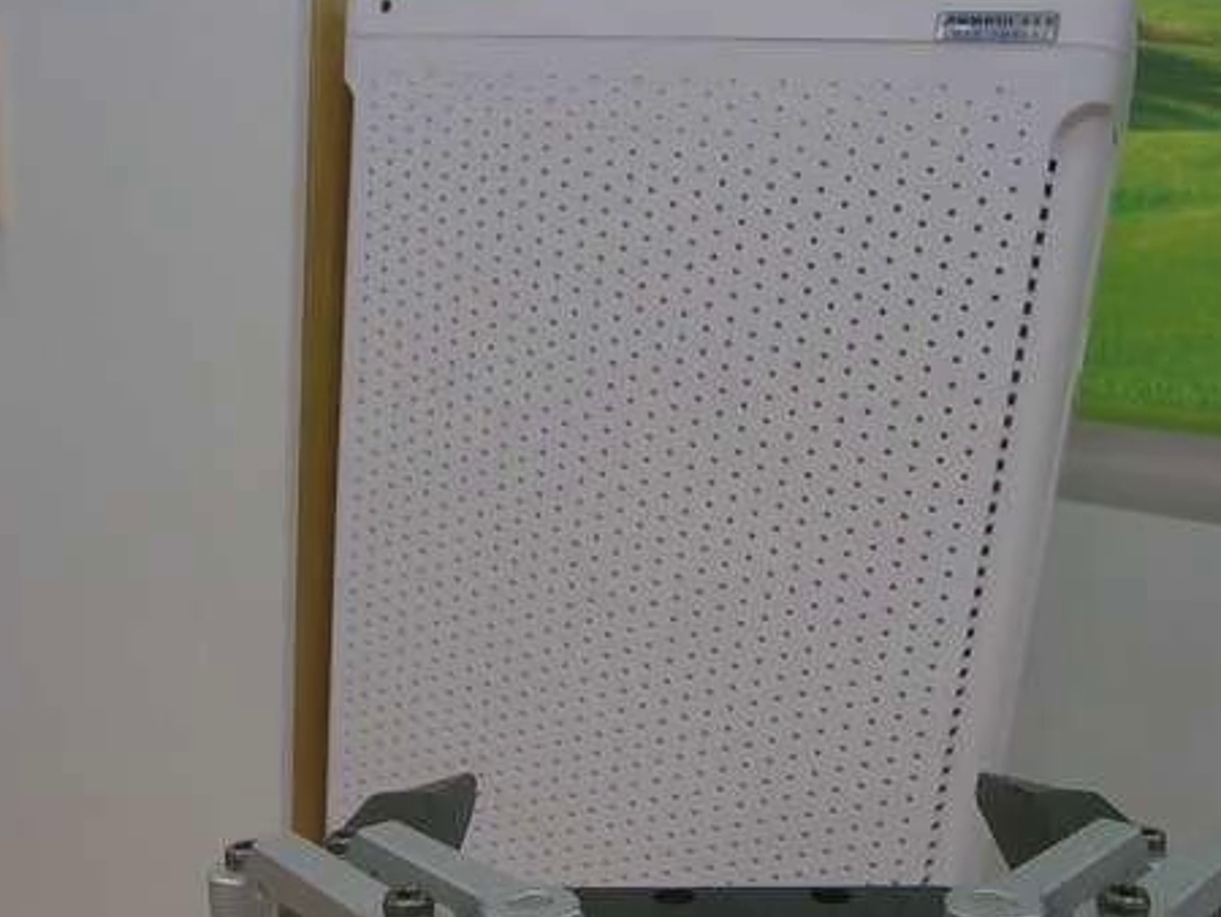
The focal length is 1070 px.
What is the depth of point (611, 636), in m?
0.805
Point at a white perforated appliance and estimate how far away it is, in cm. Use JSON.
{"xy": [728, 250], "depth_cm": 71.7}
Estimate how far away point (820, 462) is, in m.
0.717
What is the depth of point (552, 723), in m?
0.840
